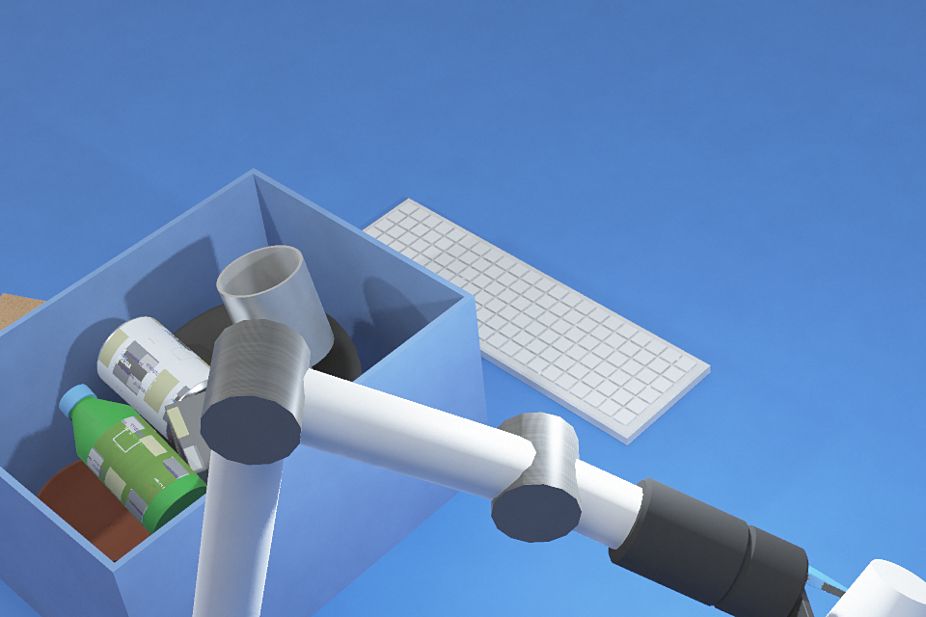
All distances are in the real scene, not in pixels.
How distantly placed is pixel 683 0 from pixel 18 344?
107.6 cm

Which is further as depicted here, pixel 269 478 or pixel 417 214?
pixel 417 214

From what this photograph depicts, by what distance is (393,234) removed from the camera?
72.13 inches

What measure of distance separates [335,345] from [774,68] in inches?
31.18

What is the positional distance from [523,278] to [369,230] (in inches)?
7.69

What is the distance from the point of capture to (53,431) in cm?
155.2

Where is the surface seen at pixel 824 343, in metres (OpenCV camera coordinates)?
(0.369, 0.036, 1.673)

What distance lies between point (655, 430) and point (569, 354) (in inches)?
4.95

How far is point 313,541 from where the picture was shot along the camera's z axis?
4.662 ft

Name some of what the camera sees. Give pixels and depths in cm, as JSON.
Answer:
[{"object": "mug", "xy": [280, 300], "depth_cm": 144.3}, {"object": "can", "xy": [150, 369], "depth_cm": 146.7}]

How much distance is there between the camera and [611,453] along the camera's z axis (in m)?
1.586

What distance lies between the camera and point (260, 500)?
1.034 m

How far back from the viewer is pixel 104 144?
6.678 ft

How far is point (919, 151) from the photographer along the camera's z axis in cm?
189.2

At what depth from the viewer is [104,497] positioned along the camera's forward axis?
1.571 m

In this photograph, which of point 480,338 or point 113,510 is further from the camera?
point 480,338

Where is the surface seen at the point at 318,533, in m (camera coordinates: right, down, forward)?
(-0.125, 0.196, 1.422)

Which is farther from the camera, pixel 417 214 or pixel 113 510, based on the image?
pixel 417 214
